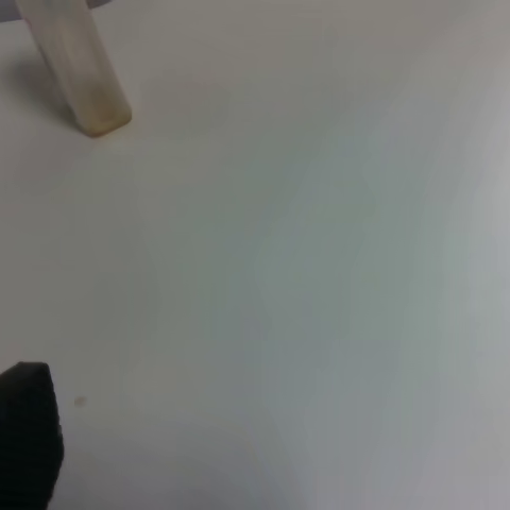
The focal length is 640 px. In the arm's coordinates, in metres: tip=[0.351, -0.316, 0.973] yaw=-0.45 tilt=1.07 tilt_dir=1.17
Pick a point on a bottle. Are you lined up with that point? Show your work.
Bottle: pixel (77, 69)
Where the gripper would land if it went straight down: below the picture
Error right in the picture ~ -0.184 m
Error up in the picture ~ 0.346 m
Picture right, in the arm's axes = (cos(yaw), sin(yaw)) = (cos(-0.45), sin(-0.45)) = (0.900, -0.435)
Picture up, in the arm's axes = (-sin(yaw), cos(yaw)) = (0.435, 0.900)
Move = error right * picture right + error up * picture up = -0.184 * (0.900, -0.435) + 0.346 * (0.435, 0.900) = (-0.015, 0.391) m
New position = tip + move = (0.351, -0.316) + (-0.015, 0.391) = (0.336, 0.075) m
Length of the move = sqrt((-0.015)**2 + 0.391**2) = 0.391 m
Lined up (within 0.02 m)? 0.391 >= 0.02, so no
